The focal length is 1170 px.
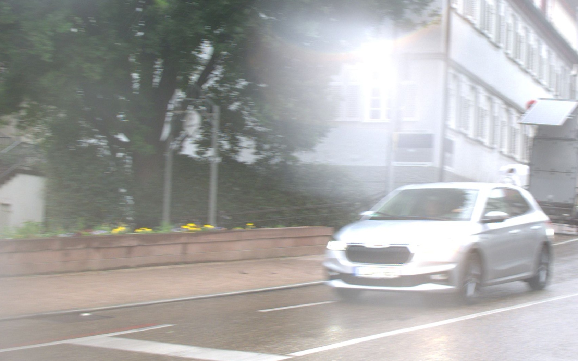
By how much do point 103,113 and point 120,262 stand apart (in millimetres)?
7187

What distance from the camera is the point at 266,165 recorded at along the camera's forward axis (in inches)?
964

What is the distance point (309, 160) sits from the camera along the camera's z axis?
29.7 meters

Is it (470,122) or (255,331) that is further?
(470,122)

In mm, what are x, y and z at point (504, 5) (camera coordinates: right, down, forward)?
(6170, -4991, 33728)

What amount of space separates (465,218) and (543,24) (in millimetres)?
23926

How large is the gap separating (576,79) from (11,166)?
21332 mm

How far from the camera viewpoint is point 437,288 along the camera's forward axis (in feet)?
43.7

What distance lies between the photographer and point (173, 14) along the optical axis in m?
20.2

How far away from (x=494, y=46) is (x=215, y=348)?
23.6 meters

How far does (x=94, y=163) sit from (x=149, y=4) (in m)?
3.19

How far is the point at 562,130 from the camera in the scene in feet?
101

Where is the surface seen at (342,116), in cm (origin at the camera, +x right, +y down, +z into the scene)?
(109, -130, 2395)

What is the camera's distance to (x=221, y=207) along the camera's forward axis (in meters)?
20.7

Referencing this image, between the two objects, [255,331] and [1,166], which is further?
[1,166]

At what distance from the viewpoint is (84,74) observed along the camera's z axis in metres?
20.8

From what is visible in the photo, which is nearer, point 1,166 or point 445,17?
point 445,17

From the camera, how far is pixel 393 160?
28.8 metres

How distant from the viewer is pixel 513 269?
14.2 m

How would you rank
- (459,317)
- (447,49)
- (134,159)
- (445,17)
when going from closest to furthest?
(459,317), (134,159), (445,17), (447,49)

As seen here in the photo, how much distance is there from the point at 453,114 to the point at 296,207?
239 inches

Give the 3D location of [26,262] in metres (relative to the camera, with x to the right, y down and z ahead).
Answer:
(-3.41, 1.06, 15.26)

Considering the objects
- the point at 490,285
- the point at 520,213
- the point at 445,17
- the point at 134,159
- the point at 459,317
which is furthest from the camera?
the point at 445,17
